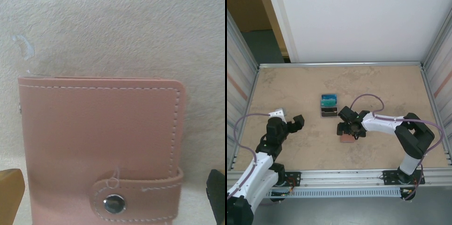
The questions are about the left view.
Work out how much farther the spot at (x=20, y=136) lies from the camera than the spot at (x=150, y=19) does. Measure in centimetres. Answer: Just about 3.0 cm.
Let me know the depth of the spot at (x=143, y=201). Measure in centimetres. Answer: 8.0 cm or so.
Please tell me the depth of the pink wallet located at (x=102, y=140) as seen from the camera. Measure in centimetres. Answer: About 7.7 cm from the camera.
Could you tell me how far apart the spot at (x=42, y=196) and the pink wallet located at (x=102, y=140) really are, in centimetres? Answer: My estimate is 4.2 cm.
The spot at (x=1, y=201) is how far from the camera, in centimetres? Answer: Looks like 7.9 cm.
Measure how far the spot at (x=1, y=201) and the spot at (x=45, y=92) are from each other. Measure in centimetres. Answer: I get 5.0 cm.
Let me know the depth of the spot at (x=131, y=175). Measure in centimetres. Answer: The depth is 7.9 cm.
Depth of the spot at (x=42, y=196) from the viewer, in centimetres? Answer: The camera is 8.9 cm from the spot at (x=42, y=196).
